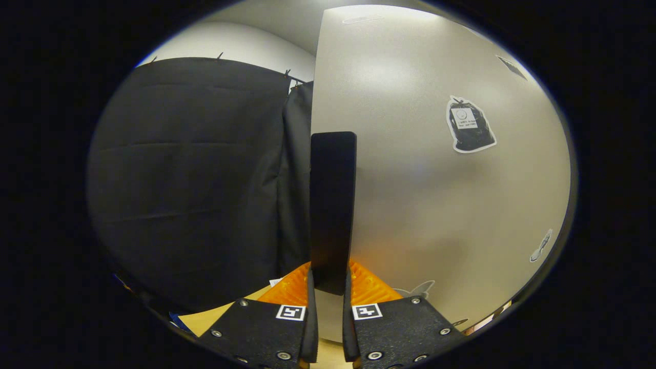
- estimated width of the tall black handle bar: 32 mm
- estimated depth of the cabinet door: 112 mm
